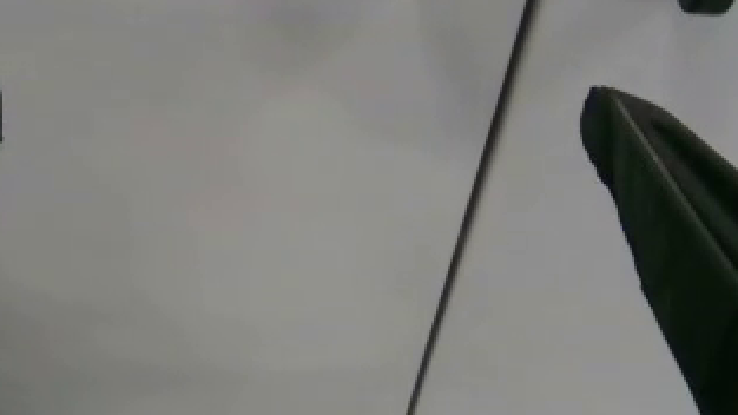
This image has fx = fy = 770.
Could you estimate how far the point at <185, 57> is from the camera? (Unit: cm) 27.9 cm, roughly.
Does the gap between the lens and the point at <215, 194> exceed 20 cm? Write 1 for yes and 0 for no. 1
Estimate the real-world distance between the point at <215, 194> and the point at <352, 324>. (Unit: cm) Estimated: 12.3 cm.
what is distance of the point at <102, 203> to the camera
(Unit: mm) That's 355 mm.
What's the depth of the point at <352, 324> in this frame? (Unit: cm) About 42.9 cm from the camera.
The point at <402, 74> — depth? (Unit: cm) Depth: 28.4 cm.
